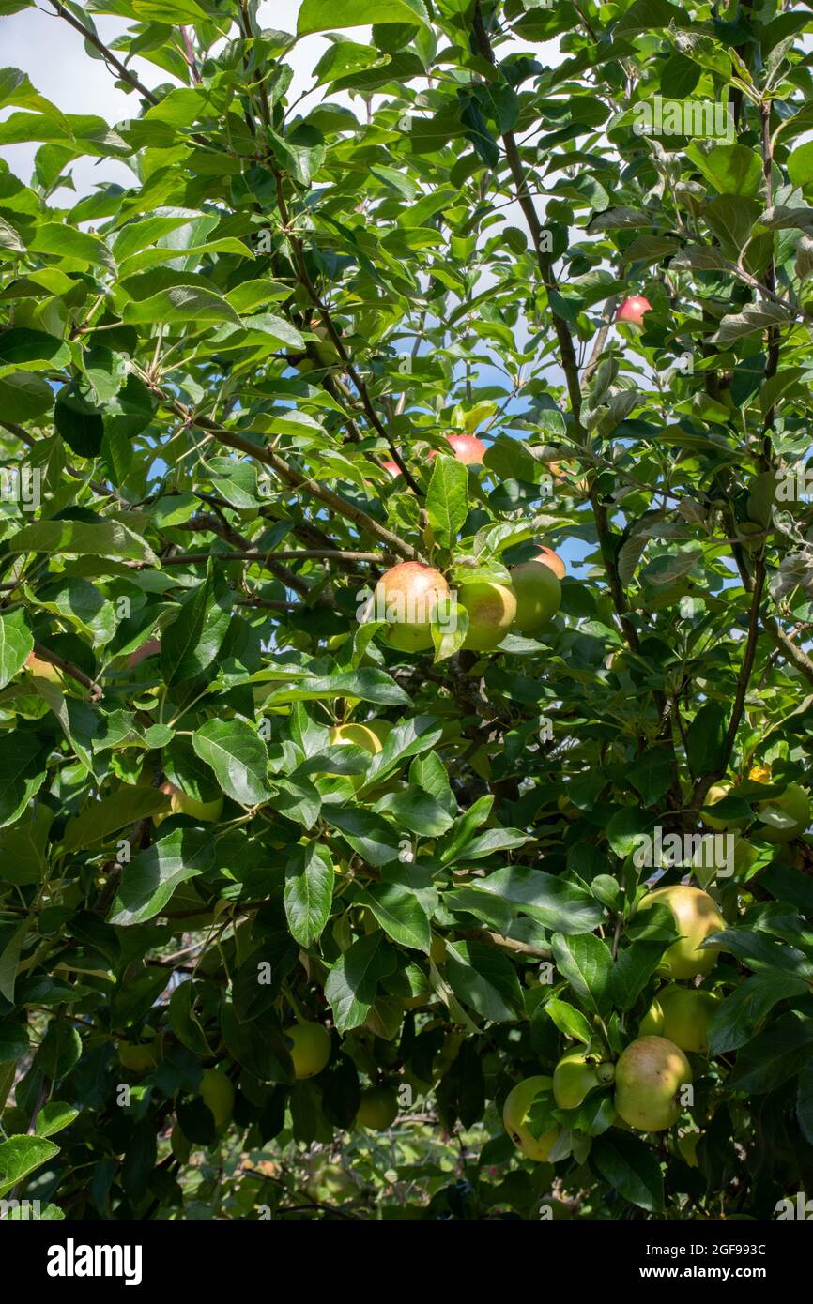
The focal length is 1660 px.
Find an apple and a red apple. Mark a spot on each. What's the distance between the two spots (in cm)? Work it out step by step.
Apple: at (650, 1083), depth ≈ 127.4 cm
Red apple: at (408, 604), depth ≈ 130.6 cm
Offset across the image ≈ 41.1 cm
Depth offset = 130.6 - 127.4 = 3.2 cm
Straight-line distance = √(offset across the image² + depth offset²) = √(41.1² + 3.2²) = 41.2 cm
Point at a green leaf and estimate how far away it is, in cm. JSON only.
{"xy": [83, 540], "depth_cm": 113.3}
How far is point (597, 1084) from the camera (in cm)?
129.5
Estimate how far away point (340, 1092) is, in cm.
170.5
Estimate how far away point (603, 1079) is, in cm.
130.1
